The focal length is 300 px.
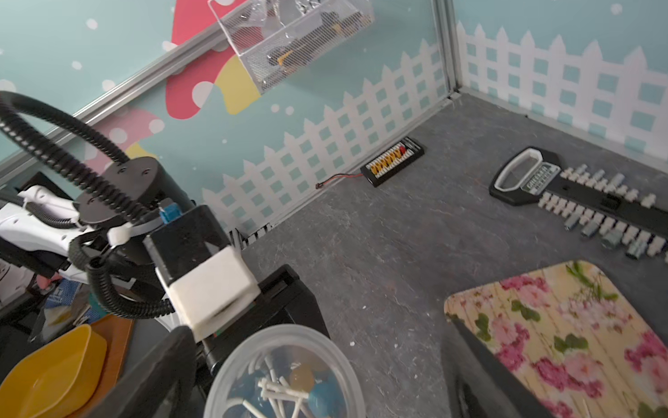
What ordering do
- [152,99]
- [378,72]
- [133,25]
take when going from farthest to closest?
[378,72]
[152,99]
[133,25]

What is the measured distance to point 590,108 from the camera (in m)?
0.62

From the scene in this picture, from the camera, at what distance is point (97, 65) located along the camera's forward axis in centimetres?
54.6

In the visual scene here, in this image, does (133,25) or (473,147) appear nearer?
(133,25)

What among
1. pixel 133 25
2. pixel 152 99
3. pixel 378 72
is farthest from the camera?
pixel 378 72

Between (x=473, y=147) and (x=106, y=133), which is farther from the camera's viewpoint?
(x=473, y=147)

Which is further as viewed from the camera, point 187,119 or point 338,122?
point 338,122

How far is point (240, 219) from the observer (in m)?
0.82

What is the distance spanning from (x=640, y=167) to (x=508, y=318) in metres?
0.39

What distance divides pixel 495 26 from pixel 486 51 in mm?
61

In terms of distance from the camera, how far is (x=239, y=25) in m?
0.56

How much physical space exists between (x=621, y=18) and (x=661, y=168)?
0.835 feet

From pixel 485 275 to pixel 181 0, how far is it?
724 mm

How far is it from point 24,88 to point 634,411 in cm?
103.2

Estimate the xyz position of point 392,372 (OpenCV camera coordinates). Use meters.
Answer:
(0.089, 0.236, 0.510)

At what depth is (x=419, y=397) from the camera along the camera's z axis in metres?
0.48

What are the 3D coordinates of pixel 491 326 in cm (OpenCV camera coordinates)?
(22.6, 15.5, 47.1)

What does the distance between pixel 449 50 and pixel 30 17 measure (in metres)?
0.86

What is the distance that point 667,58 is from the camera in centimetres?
49.1

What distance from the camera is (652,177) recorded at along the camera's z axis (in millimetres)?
559

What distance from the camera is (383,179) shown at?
29.84 inches

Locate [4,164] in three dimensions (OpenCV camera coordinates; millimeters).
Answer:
(-634, -79, 533)

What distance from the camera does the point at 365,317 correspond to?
571mm
